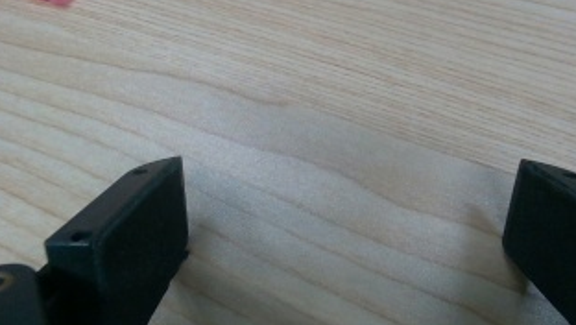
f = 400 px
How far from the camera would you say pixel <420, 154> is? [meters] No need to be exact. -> The camera is 0.11 m from pixel <420, 154>.
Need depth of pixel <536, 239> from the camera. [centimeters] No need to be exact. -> The camera is 8 cm from pixel <536, 239>.
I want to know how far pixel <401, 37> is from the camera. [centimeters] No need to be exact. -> Close to 13 cm.
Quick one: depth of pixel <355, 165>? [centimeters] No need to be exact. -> I'd estimate 11 cm.
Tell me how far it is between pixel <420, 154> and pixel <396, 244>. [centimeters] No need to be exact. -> I get 3 cm.
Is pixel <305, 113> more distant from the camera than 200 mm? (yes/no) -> no
